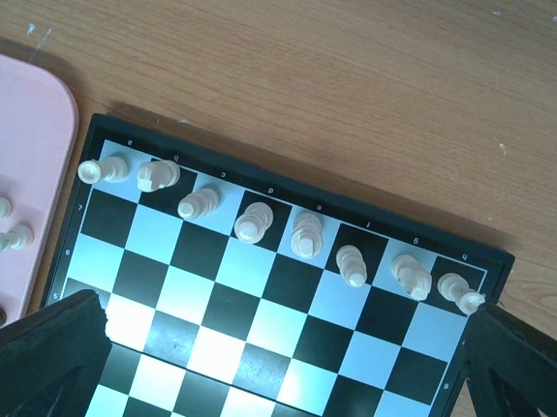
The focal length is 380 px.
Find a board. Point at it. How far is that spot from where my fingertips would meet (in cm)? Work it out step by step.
Where the fingertips would meet: at (288, 318), depth ≈ 9.5 cm
Board: at (227, 327), depth ≈ 24.6 cm
Ahead = object depth − fingertip depth = 24.6 − 9.5 = 15.1 cm
Right of the fingertips ≈ -3.8 cm
Down from the fingertips ≈ 5.9 cm
Distance = √(ahead² + right² + down²) = √(15.1² + (-3.8)² + 5.9²) = 16.7 cm
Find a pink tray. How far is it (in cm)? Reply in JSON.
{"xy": [24, 107], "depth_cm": 25.7}
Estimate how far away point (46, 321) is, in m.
0.072
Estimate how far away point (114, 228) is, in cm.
24.6
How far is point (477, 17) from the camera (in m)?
0.237
